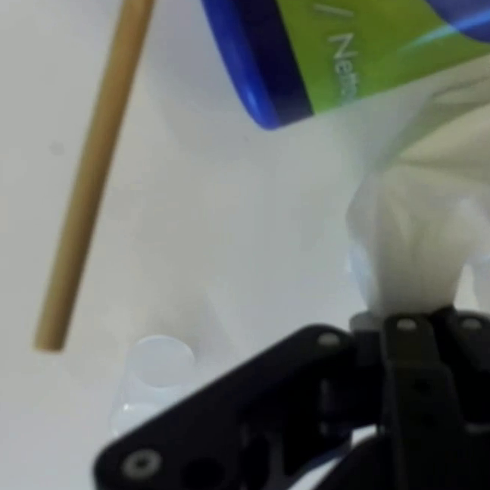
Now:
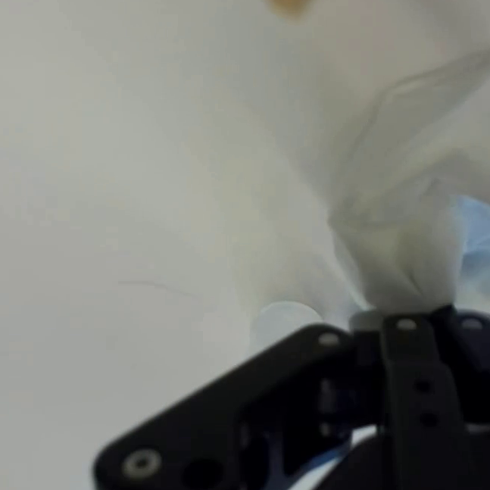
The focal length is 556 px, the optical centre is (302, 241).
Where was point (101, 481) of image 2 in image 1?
on the gripper
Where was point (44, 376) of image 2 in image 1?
out of view
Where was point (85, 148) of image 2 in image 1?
out of view
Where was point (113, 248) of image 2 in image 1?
out of view
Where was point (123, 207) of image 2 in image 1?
out of view
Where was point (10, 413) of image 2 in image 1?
out of view
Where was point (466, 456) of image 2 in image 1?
on the gripper
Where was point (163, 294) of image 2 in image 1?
out of view
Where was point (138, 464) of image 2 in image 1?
on the gripper
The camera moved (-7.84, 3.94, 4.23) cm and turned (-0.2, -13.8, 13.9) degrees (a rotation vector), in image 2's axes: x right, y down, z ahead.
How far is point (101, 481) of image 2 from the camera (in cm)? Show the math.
Match in image 1: it moves with the camera, so can't triangulate
Depth by eye ~ 8.0 cm
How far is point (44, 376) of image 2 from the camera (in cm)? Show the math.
Match in image 1: out of view, so can't triangulate
Depth by eye ~ 20.3 cm
